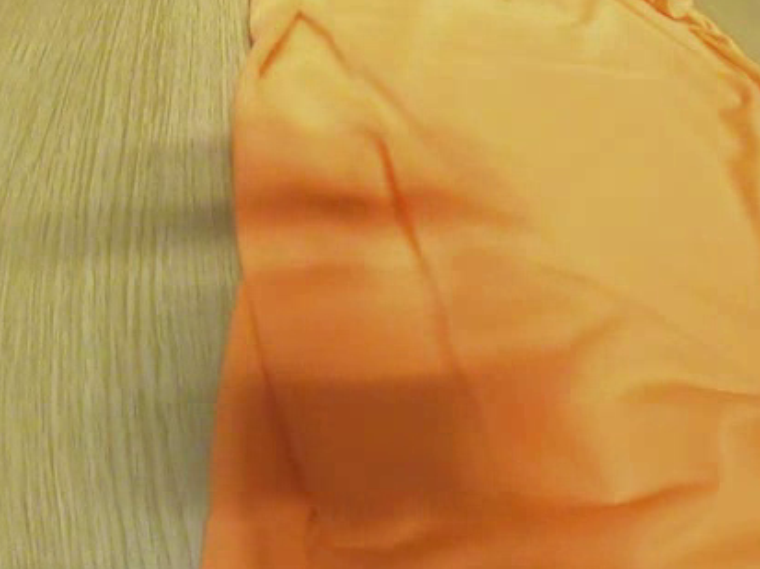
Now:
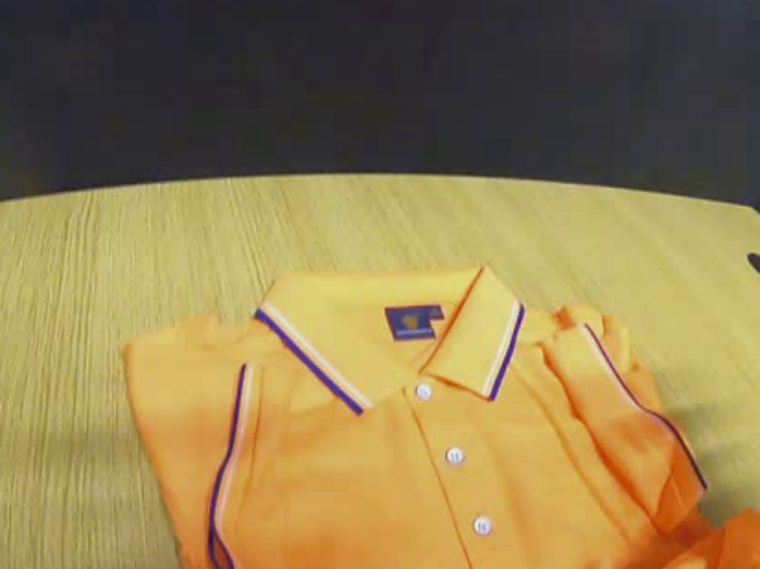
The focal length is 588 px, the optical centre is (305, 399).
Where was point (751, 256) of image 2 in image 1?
out of view
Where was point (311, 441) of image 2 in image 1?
out of view
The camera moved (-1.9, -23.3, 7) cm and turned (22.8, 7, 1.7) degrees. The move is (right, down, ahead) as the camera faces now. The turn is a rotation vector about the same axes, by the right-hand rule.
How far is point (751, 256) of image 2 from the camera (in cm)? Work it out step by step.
In image 1: out of view, so can't triangulate
Depth by eye ≈ 50.1 cm
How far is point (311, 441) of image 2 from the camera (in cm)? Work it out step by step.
In image 1: out of view, so can't triangulate
Depth by eye ≈ 31.0 cm
